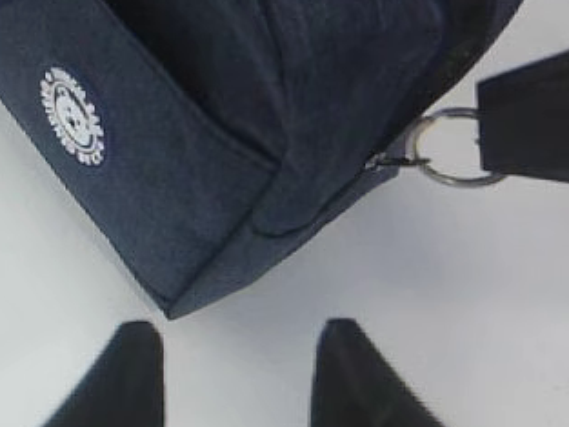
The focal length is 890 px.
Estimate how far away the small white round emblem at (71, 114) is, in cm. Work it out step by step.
Physical span ~ 3.4 cm
Edges: (49, 69), (97, 165)
Apparent span = sqrt((97 - 49)**2 + (165 - 69)**2) = 107 px
Distance = focal length * physical span / apparent span = 890 * 3.4 / 107 = 28.3 cm
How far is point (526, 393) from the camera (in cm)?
35.3
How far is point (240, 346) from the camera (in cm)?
33.9
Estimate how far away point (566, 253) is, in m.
0.38
